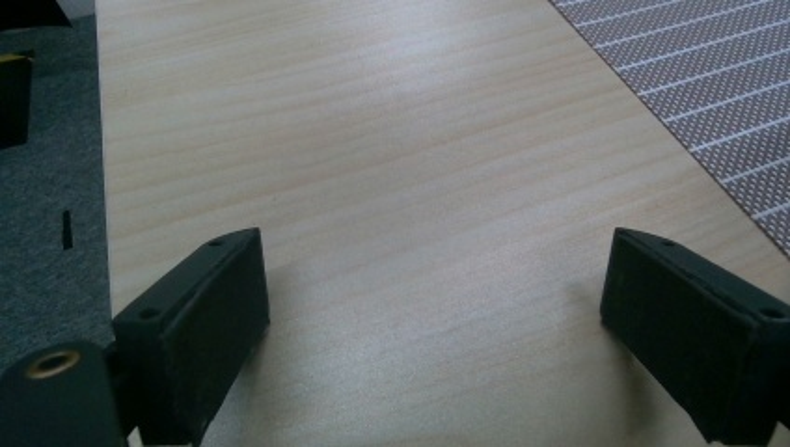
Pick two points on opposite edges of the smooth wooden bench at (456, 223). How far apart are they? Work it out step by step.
Physical span ≈ 18.3 cm
Edges: (108, 223), (753, 223)
Span in pixels = 753 − 108 = 645 px
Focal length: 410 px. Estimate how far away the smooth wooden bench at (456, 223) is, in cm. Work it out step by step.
Distance from the camera = focal length × physical span ÷ span in pixels = 410 × 18.3 ÷ 645 = 11.6 cm
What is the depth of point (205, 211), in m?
0.12
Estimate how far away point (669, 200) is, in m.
0.12
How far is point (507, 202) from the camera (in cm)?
11.7
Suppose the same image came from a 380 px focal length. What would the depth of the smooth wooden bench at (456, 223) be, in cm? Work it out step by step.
Distance from the camera = focal length × physical span ÷ span in pixels = 380 × 18.3 ÷ 645 = 10.8 cm
